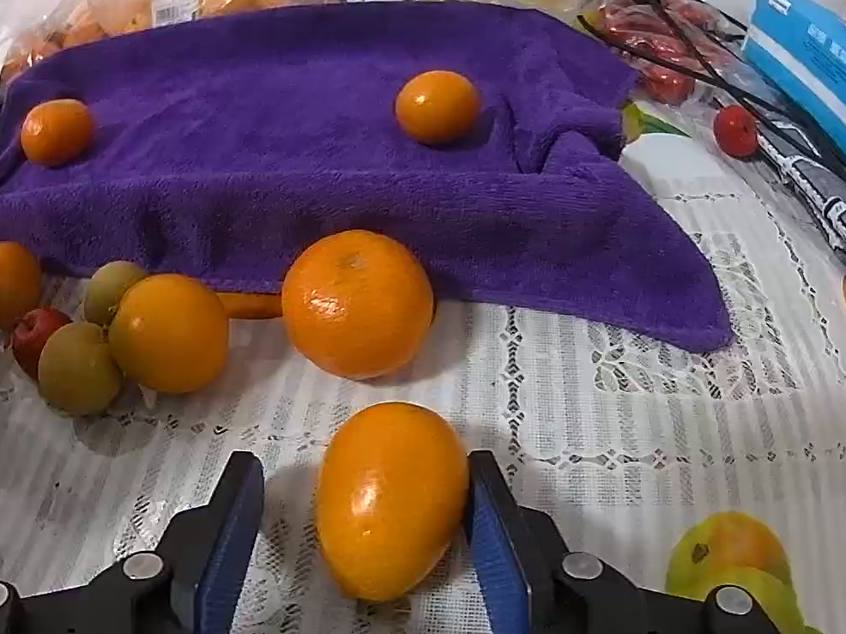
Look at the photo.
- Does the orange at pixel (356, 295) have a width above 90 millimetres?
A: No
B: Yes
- A
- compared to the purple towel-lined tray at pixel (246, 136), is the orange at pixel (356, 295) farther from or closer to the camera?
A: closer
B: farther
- A
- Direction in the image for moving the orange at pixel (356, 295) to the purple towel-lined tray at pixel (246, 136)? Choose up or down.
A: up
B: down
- A
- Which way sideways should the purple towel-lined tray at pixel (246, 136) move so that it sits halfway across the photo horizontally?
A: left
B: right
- B
